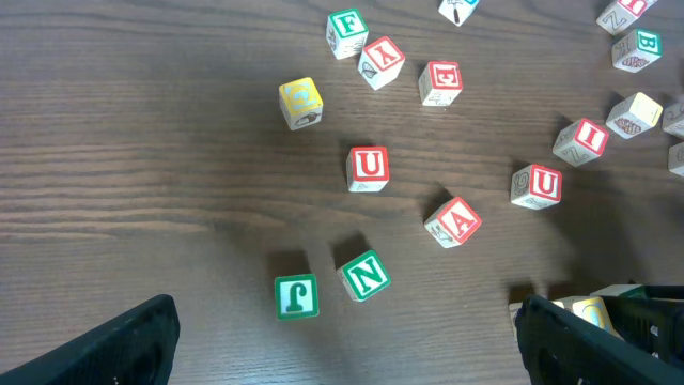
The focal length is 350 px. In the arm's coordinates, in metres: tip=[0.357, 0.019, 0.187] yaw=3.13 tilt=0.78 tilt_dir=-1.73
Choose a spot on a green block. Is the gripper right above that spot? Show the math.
Green block: pixel (295, 287)
Spot straight below the gripper: (308, 310)
Error right in the image ~ -0.010 m
Error up in the image ~ 0.016 m
Image right, in the arm's axes = (cos(yaw), sin(yaw)) = (cos(3.13), sin(3.13)) = (-1.000, 0.012)
Image up, in the arm's axes = (-sin(yaw), cos(yaw)) = (-0.012, -1.000)
Move = error right * image right + error up * image up = -0.010 * (-1.000, 0.012) + 0.016 * (-0.012, -1.000) = (0.010, -0.016) m
New position = tip + move = (0.357, 0.019) + (0.010, -0.016) = (0.367, 0.003) m
Distance to move = sqrt(0.010**2 + (-0.016)**2) = 0.019 m
Lined up (within 0.02 m)? 0.019 < 0.02, so yes
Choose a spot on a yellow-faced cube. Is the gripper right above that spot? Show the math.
Yellow-faced cube: pixel (300, 96)
Spot straight below the gripper: (308, 310)
Error right in the image ~ -0.013 m
Error up in the image ~ 0.172 m
Image right, in the arm's axes = (cos(yaw), sin(yaw)) = (cos(3.13), sin(3.13)) = (-1.000, 0.012)
Image up, in the arm's axes = (-sin(yaw), cos(yaw)) = (-0.012, -1.000)
Move = error right * image right + error up * image up = -0.013 * (-1.000, 0.012) + 0.172 * (-0.012, -1.000) = (0.011, -0.172) m
New position = tip + move = (0.357, 0.019) + (0.011, -0.172) = (0.368, -0.153) m
Distance to move = sqrt(0.011**2 + (-0.172)**2) = 0.172 m
Lined up (within 0.02 m)? 0.172 >= 0.02, so no
